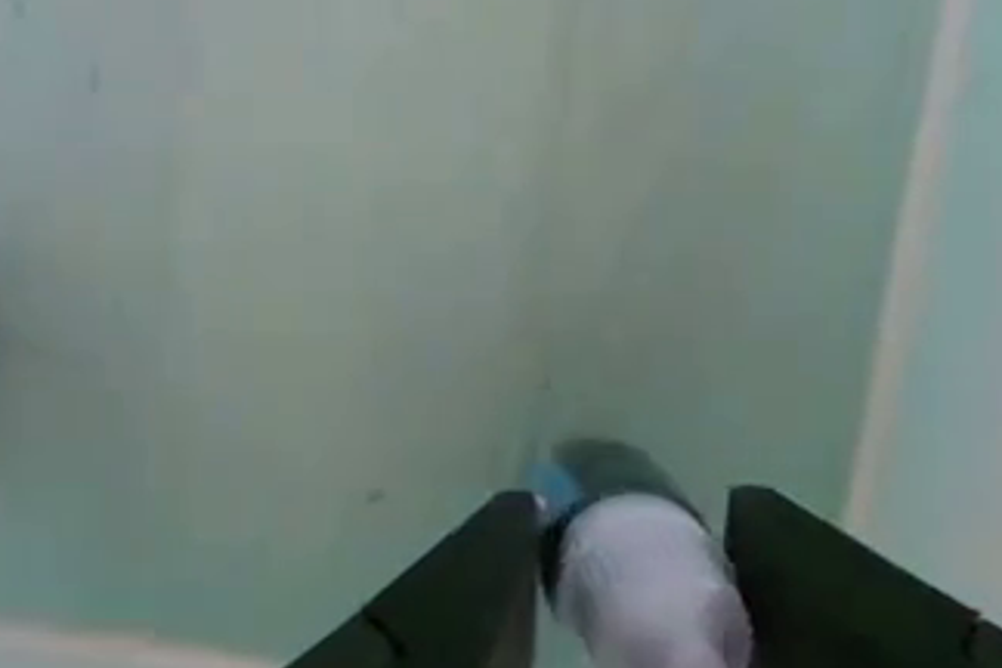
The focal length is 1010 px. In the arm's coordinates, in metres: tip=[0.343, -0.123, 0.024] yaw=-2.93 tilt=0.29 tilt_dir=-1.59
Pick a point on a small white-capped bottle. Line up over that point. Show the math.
Small white-capped bottle: pixel (635, 564)
Spot straight below the gripper: (602, 538)
Error right in the image ≈ 0.000 m
Error up in the image ≈ 0.002 m
Image right, in the arm's axes = (cos(yaw), sin(yaw)) = (cos(-2.93), sin(-2.93)) = (-0.978, -0.210)
Image up, in the arm's axes = (-sin(yaw), cos(yaw)) = (0.210, -0.978)
Move = error right × image right + error up × image up = 0.000 × (-0.978, -0.210) + 0.002 × (0.210, -0.978) = (0.000, -0.002) m
Goal = tip + move = (0.343, -0.123) + (0.000, -0.002) = (0.343, -0.125) m
Length of the move = √(0.000² + (-0.002)²) = 0.002 m
Lined up before moving (within 0.02 m)? 0.002 < 0.02, so yes
